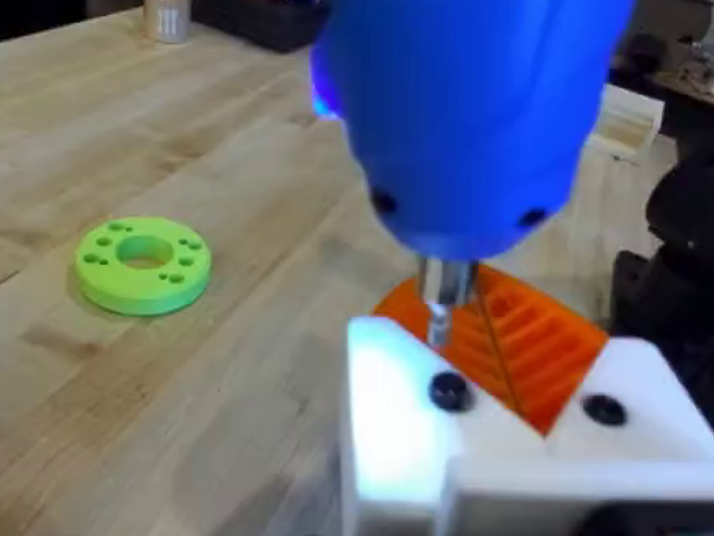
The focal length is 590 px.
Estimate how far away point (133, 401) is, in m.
0.339
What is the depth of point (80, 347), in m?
0.364
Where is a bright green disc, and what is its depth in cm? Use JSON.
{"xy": [142, 255], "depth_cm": 43.1}
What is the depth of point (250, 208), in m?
0.516
